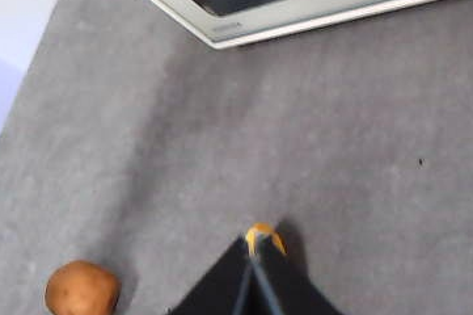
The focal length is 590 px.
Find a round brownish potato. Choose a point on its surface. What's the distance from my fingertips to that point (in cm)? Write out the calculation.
Where the fingertips would meet: at (257, 249), depth: about 13.4 cm
Round brownish potato: at (83, 292), depth: about 58.2 cm
Ahead = object depth - fingertip depth = 58.2 - 13.4 = 44.8 cm
Right of the fingertips: about -17.2 cm
Down from the fingertips: about 12.8 cm
Distance = sqrt(ahead^2 + right^2 + down^2) = sqrt(44.8^2 + (-17.2)^2 + 12.8^2) = 49.7 cm
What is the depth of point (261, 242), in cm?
13.2
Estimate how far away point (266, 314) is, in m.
0.103
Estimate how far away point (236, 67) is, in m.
0.662
